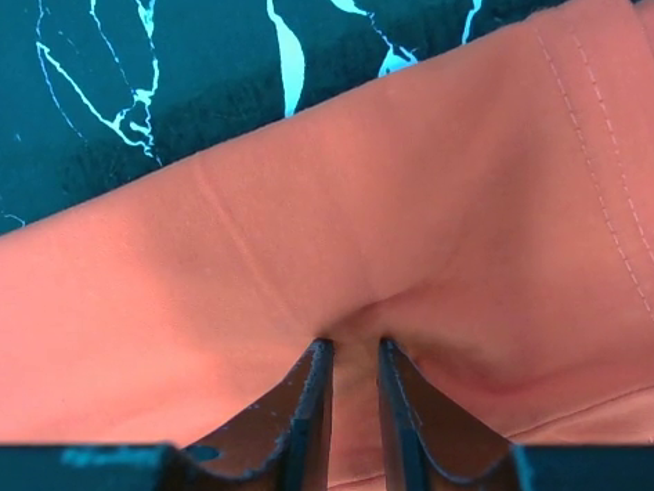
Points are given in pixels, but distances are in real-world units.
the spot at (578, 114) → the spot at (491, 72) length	0.8 in
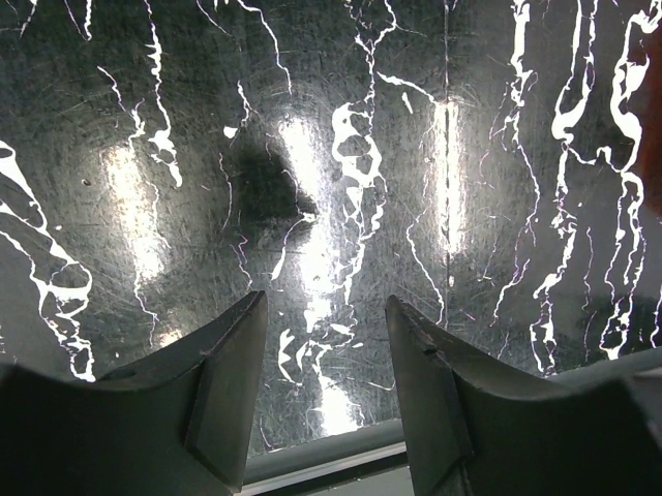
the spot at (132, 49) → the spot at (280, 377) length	7.3 in
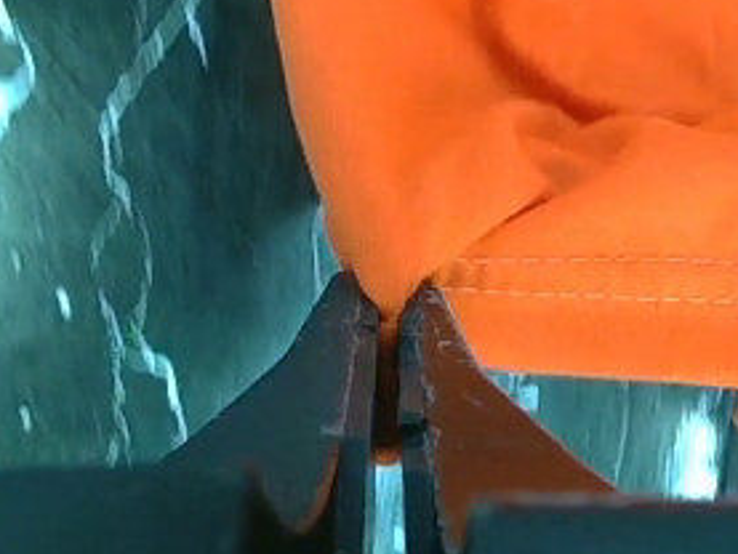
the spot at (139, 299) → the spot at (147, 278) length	0.2 in
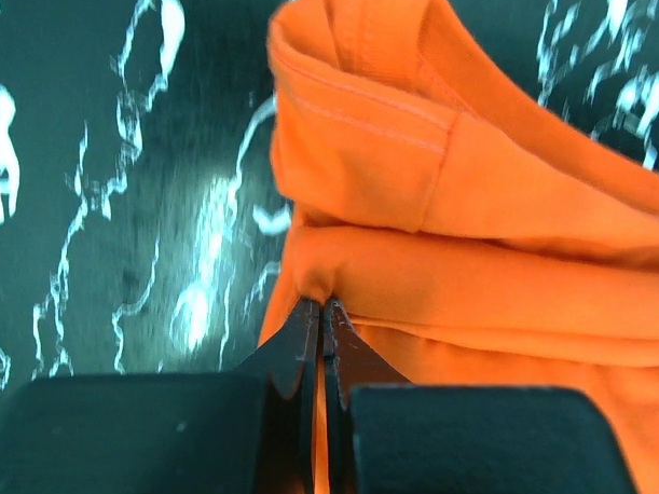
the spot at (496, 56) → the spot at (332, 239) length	3.6 in
